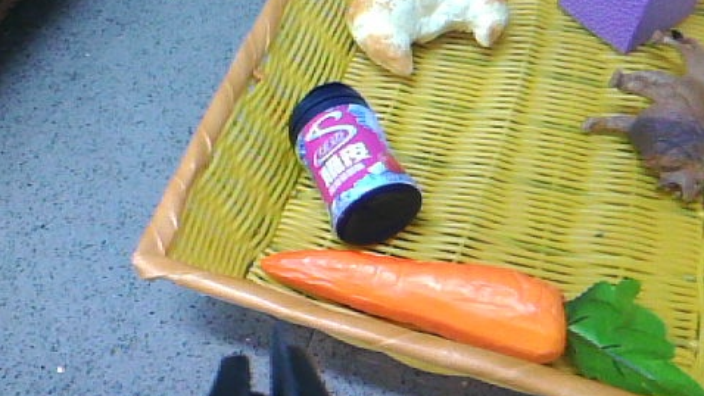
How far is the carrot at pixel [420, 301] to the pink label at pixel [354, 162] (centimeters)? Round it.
8
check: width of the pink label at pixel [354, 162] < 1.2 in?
nope
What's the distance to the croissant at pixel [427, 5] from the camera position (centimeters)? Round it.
45
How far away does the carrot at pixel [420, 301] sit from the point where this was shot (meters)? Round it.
0.33
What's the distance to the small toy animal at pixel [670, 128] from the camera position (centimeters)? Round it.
39
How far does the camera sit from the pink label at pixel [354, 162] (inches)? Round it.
14
